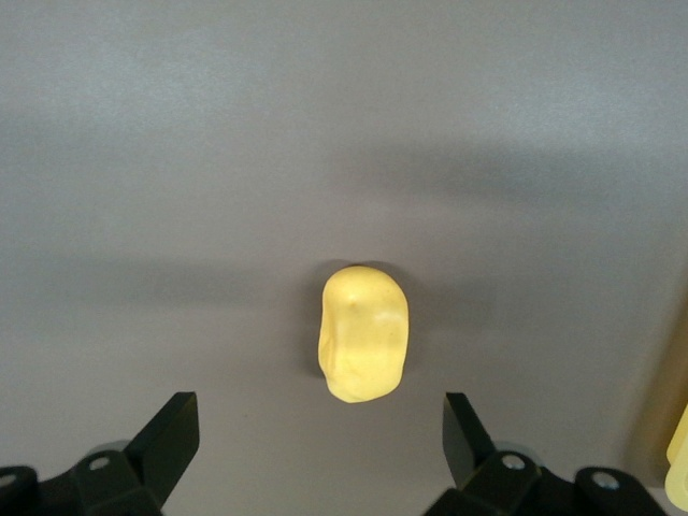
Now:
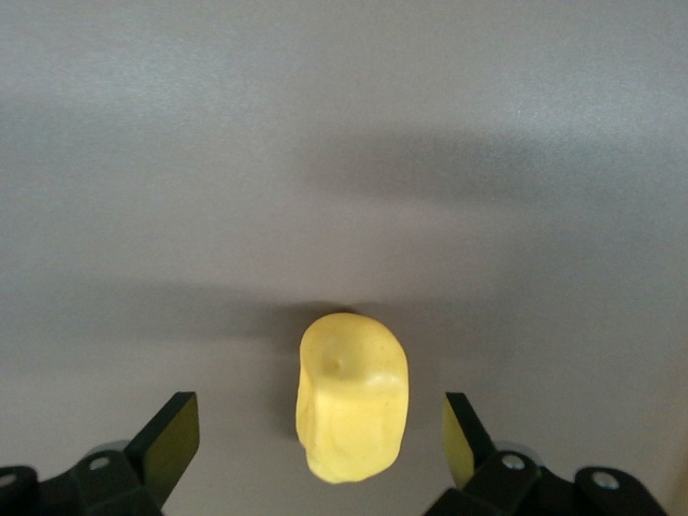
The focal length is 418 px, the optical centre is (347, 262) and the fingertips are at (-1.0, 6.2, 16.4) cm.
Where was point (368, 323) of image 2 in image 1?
[376, 273]
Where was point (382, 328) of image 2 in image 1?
[387, 277]
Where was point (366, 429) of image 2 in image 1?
[375, 354]
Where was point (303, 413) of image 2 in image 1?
[325, 344]
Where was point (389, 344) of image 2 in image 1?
[393, 288]
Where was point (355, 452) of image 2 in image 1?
[366, 373]
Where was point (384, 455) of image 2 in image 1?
[389, 376]
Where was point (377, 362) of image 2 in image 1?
[384, 301]
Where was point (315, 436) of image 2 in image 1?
[334, 361]
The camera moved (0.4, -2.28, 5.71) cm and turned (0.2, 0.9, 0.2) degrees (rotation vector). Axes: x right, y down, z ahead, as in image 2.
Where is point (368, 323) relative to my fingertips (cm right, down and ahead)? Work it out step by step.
Match in image 1: (376, 273)
Lens distortion: small
Without the rotation = (376, 273) rotated by (-0.2, -0.9, -0.2) degrees = (369, 274)
Parallax in y = 274 - 323 = -49 px
Pixels from centre = 274 - 262 = 12 px
Depth = (focal length * move down - pixels from centre * move ahead) / parallax = (418 * (-2.28) - 12 * 5.71) / (-49) = (-953.04 - 68.52) / (-49) = -1021.56 / (-49) = 20.8 cm
Right of the camera = (x - centre x) * depth / focal length = (368 - 347) * 20.8 / 418 = 1.0 cm
Down from the camera = (y - centre y) * depth / focal length = (323 - 262) * 20.8 / 418 = 3.0 cm
From the fingertips = (right, down, depth) - fingertips = (1.0, 3.0, 20.8) - (-1.0, 6.2, 16.4) = (2.0, -3.2, 4.4) cm
Between the fingers? no
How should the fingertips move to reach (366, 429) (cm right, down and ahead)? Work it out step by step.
Match in image 1: (375, 354)
Lens distortion: small
Without the rotation = (375, 354) rotated by (-0.2, -0.9, -0.2) degrees = (369, 355)
Parallax in y = 355 - 429 = -74 px
Pixels from centre = 355 - 262 = 93 px
Depth = (focal length * move down - pixels from centre * move ahead) / parallax = (418 * (-2.28) - 93 * 5.71) / (-74) = (-953.04 - 531.03) / (-74) = -1484.07 / (-74) = 20.1 cm
Right of the camera = (x - centre x) * depth / focal length = (366 - 347) * 20.1 / 418 = 0.9 cm
Down from the camera = (y - centre y) * depth / focal length = (429 - 262) * 20.1 / 418 = 8.0 cm
From the fingertips = (right, down, depth) - fingertips = (0.9, 8.0, 20.1) - (-1.0, 6.2, 16.4) = (1.9, 1.8, 3.7) cm
Between the fingers? no
